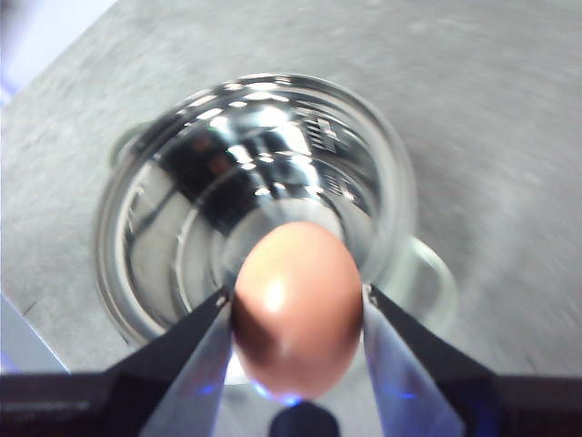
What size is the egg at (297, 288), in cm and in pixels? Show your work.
Real span ≈ 5.1 cm
Edges: (297, 222), (297, 399)
Apparent span = 399 - 222 = 177 px
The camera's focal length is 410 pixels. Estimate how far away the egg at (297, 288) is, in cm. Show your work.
Distance from the camera = focal length · real span / apparent span = 410 · 5.1 / 177 = 11.8 cm
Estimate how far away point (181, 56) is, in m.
0.604
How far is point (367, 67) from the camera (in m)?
0.505
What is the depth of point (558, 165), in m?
0.391
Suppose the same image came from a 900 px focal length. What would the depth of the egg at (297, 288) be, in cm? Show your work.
Distance from the camera = focal length · real span / apparent span = 900 · 5.1 / 177 = 25.9 cm
